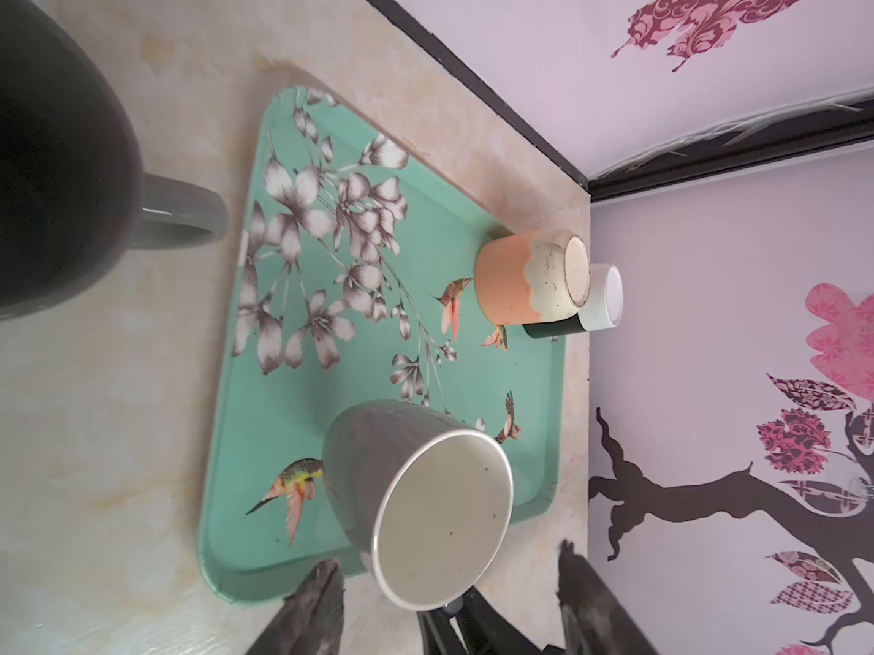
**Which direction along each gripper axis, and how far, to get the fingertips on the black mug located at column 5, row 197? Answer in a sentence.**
Shift 18.6 cm to the left, 6.5 cm up and 11.9 cm forward.

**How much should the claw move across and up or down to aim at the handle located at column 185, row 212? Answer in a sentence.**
I'd say 8.9 cm to the left and 6.5 cm up.

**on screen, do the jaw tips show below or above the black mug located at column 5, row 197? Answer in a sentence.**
In the 2D image, the jaw tips are below the black mug located at column 5, row 197.

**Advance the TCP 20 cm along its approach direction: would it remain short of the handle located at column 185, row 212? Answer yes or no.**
no

